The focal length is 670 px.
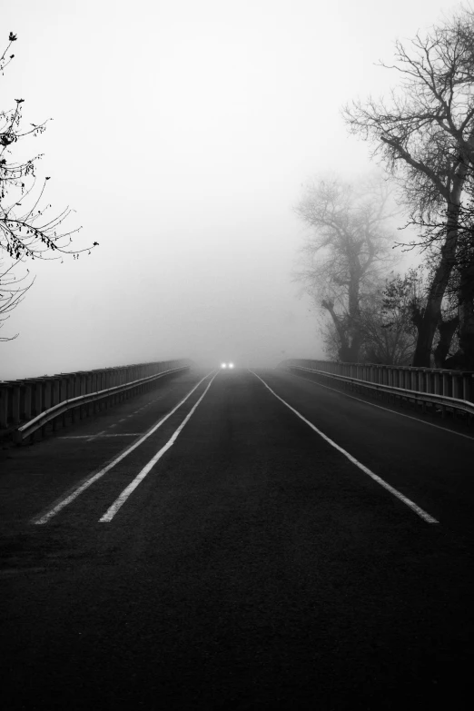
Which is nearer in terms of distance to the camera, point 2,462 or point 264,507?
point 264,507

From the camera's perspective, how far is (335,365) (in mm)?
44188

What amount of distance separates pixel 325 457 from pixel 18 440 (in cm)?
664

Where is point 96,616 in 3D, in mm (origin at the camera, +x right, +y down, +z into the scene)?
(-1097, 2038, 5211)

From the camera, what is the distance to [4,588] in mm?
5879

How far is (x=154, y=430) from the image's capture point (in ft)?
58.7

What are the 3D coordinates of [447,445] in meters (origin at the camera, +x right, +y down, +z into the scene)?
(4.70, 2.01, 14.88)

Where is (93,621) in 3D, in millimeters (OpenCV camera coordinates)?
(-1095, 2037, 5102)

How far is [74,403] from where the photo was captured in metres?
19.6

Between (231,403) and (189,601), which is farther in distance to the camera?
(231,403)

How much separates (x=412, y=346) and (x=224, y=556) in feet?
131

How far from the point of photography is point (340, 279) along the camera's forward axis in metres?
52.3

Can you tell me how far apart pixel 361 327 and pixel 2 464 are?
35308mm

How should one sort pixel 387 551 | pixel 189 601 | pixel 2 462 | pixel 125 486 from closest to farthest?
pixel 189 601 → pixel 387 551 → pixel 125 486 → pixel 2 462

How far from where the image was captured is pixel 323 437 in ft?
53.3

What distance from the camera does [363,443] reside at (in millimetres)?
15078

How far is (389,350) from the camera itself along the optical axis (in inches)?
1725

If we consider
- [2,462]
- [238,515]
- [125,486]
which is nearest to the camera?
[238,515]

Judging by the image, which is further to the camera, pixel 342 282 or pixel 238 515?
pixel 342 282

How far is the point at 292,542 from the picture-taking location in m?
7.30

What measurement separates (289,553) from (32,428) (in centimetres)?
997

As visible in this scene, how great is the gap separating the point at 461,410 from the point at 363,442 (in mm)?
6482

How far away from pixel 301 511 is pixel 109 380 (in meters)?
20.5
